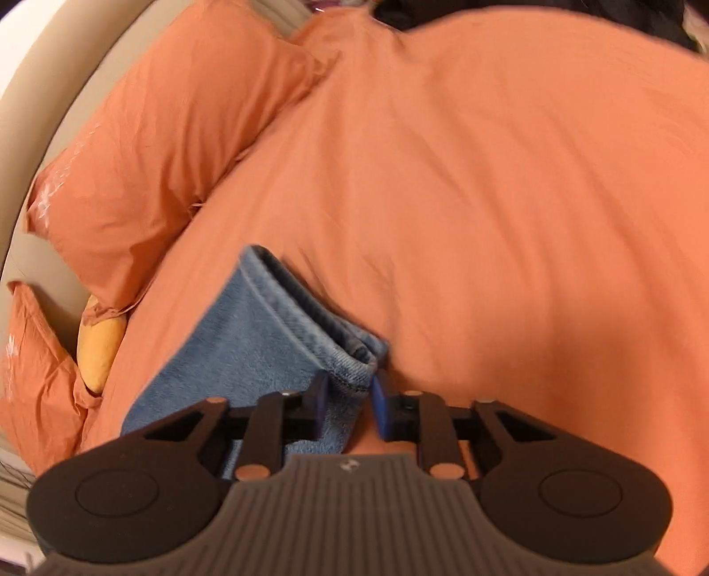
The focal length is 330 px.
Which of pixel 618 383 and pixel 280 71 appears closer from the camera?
pixel 618 383

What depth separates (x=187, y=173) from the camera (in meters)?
0.42

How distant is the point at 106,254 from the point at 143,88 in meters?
0.27

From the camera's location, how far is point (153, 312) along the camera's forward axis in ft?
1.31

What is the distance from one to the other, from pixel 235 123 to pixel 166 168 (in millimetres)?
122

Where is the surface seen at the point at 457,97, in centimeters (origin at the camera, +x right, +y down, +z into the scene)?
(8.0, -15.9, 21.1)

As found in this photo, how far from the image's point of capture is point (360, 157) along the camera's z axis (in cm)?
24.6

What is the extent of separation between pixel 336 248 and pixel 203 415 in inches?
6.18

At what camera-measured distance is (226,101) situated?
1.267ft

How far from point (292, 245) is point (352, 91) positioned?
208mm

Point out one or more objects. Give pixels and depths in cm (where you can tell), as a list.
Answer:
- leg hems [305, 327]
- beige headboard [52, 89]
- yellow cushion [99, 350]: 44.1 cm

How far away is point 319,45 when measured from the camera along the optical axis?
47.7cm

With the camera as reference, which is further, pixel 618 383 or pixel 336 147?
pixel 336 147

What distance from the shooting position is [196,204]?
458 millimetres

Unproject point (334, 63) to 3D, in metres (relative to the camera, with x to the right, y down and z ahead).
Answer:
(-0.031, -0.362, 0.404)

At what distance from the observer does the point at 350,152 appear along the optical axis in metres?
0.26

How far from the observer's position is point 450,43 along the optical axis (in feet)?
0.83

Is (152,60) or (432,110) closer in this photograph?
(432,110)
